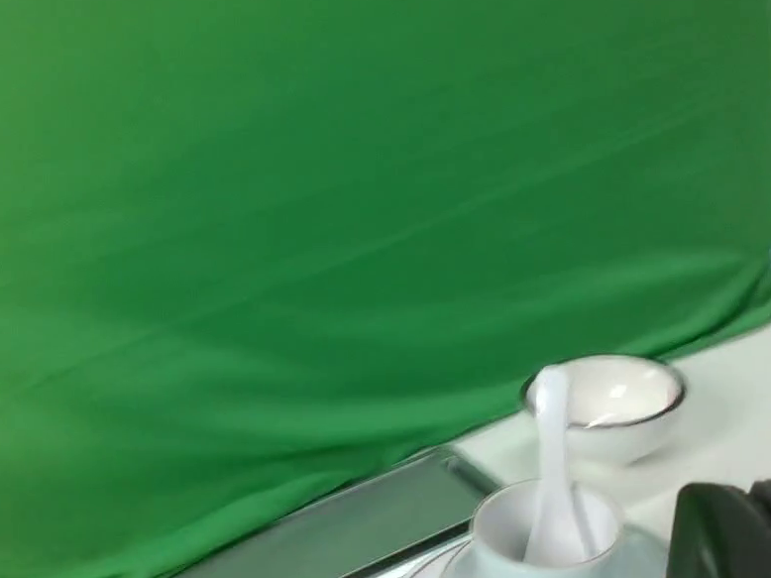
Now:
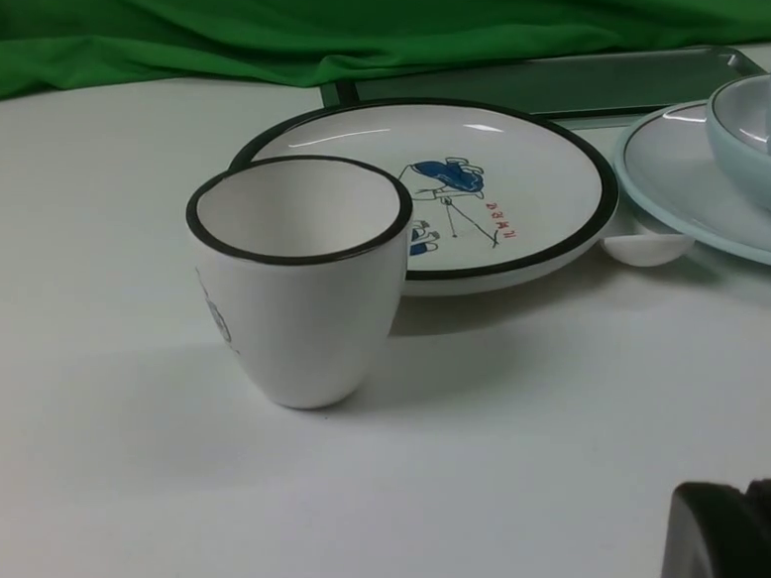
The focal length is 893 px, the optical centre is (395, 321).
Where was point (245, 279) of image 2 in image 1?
out of view
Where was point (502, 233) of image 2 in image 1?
out of view
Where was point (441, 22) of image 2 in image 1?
[175, 520]
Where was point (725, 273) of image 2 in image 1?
out of view
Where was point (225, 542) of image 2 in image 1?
out of view
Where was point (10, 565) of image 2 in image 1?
out of view
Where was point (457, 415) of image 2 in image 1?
out of view
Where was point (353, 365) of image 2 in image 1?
out of view
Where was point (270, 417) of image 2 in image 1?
out of view
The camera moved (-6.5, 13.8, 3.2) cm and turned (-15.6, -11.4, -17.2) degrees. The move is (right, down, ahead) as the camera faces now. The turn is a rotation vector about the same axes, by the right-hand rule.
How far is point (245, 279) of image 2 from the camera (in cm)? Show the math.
In image 1: out of view, so can't triangulate
Depth by eye: about 29.1 cm
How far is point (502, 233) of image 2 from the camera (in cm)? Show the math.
In image 1: out of view, so can't triangulate
Depth by eye: about 44.5 cm
